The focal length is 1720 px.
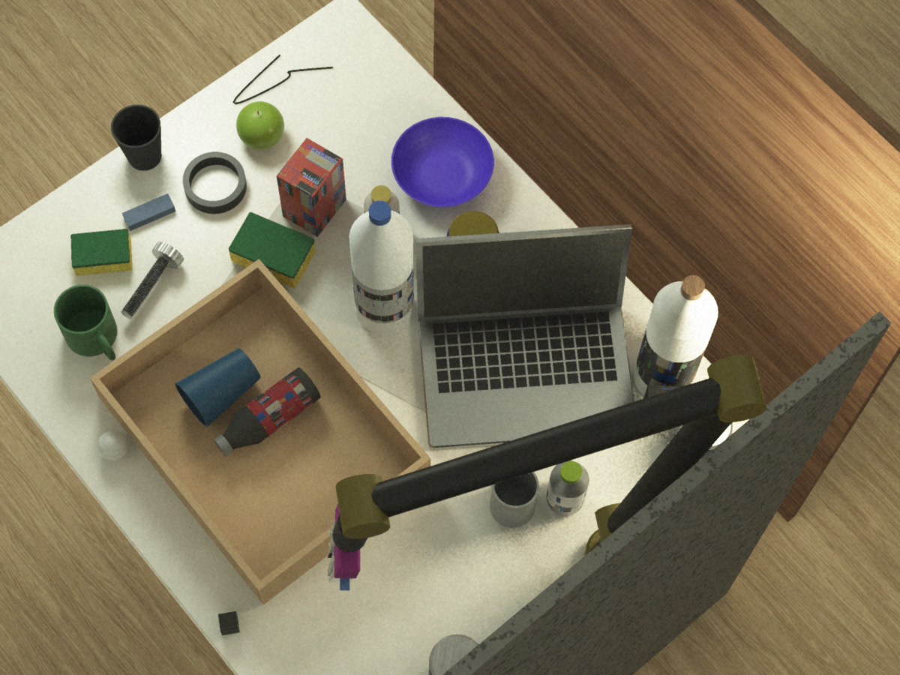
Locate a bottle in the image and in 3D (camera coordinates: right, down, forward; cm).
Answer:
(567, 487), at (16.2, 20.7, 237.8)

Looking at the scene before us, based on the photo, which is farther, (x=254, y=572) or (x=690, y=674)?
(x=690, y=674)

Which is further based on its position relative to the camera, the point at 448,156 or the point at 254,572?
the point at 448,156

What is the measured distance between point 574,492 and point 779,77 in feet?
2.055

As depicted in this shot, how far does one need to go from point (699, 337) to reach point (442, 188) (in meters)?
0.541

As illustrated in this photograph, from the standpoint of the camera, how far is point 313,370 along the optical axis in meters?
2.539

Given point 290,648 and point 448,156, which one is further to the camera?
point 448,156

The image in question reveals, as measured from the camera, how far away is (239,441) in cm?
245.1

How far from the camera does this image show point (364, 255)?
2.349 m

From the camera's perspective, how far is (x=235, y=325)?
2566 mm

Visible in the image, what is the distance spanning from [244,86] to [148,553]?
30.51 inches

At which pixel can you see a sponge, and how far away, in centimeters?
(273, 248), 257.7 centimeters

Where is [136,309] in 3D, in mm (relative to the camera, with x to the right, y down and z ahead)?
(-464, -42, 2553)

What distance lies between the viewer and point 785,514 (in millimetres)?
3228

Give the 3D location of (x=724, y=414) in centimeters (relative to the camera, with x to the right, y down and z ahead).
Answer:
(29.9, 8.4, 187.7)

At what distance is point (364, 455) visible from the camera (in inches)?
97.89

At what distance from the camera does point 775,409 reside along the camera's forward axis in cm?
202.1

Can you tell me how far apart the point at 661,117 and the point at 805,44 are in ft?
3.789

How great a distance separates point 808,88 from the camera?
2.252 metres
